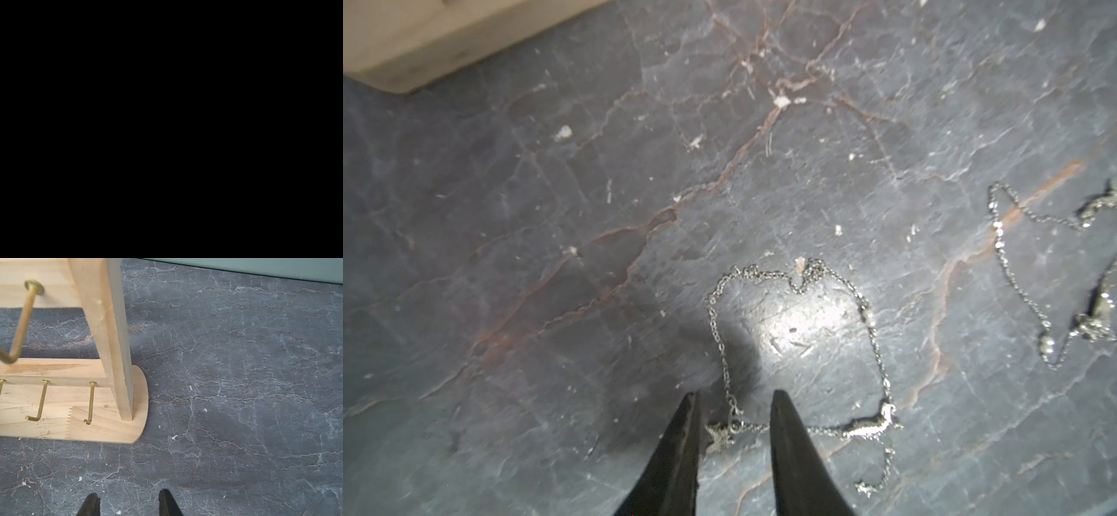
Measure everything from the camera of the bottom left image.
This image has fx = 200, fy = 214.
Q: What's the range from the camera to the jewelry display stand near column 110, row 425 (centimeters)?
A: 22 centimeters
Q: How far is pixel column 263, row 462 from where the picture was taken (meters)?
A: 0.24 meters
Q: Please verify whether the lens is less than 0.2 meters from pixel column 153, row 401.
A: no
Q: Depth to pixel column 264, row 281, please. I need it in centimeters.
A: 33 centimeters
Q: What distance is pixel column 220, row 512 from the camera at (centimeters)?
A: 21 centimeters
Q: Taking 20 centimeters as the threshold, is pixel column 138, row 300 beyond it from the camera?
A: yes
